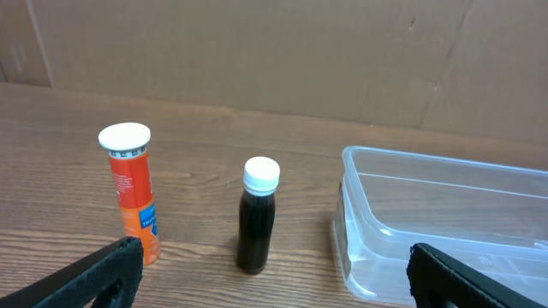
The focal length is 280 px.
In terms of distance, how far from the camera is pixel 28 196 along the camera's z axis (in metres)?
0.317

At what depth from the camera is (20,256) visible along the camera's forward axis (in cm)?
25.4

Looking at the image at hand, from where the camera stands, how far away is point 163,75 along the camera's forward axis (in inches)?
22.47

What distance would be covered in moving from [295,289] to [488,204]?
0.272m

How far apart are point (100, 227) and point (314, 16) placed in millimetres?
484

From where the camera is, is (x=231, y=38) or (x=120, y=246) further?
(x=231, y=38)

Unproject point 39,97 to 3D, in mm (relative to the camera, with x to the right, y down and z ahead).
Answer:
(-453, -110, 531)

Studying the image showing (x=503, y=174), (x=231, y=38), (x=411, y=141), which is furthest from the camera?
(x=411, y=141)

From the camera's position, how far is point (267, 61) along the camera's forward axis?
1.842 ft

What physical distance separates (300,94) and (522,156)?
493mm

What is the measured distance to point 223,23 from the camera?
52.3 centimetres

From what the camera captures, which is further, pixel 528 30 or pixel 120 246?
pixel 528 30

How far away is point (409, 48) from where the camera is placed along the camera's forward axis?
55.7cm

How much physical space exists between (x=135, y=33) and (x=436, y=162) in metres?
0.553

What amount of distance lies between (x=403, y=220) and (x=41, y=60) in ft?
2.348

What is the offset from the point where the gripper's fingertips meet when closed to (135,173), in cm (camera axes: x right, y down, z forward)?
(-10.3, -2.0, 11.2)

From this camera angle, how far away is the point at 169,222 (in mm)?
311

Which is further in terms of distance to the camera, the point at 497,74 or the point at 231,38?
the point at 497,74

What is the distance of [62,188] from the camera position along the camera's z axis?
1.097ft

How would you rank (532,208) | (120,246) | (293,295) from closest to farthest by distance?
1. (120,246)
2. (293,295)
3. (532,208)

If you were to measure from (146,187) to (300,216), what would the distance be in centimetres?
19.0

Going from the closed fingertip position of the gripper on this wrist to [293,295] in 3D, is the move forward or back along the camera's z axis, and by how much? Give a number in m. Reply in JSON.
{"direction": "forward", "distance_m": 0.162}

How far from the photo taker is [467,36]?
548 mm

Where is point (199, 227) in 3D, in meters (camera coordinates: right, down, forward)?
(-0.084, 0.081, 0.311)

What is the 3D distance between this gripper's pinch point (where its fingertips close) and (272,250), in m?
0.214

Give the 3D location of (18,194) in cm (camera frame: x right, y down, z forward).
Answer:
(-29.6, 4.6, 31.7)

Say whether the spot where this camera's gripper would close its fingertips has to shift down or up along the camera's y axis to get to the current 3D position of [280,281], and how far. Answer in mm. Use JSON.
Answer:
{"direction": "down", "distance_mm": 88}
